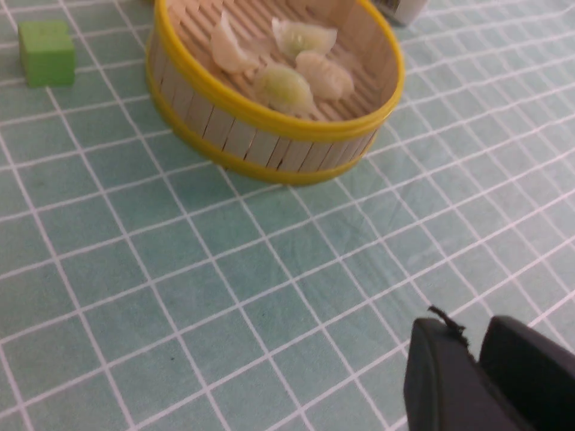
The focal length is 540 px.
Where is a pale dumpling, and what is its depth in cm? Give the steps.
Pixel: (329, 78)
Edge pixels: (308, 51), (342, 98)
Apparent size = √((342 - 308)² + (98 - 51)²) = 58 px
Actual size ≈ 5.1 cm
Distance from the camera = focal length × actual size / apparent size = 540 × 5.1 / 58 = 47.5 cm
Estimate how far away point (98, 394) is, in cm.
31.4
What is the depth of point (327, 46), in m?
0.503
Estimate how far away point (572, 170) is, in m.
0.593
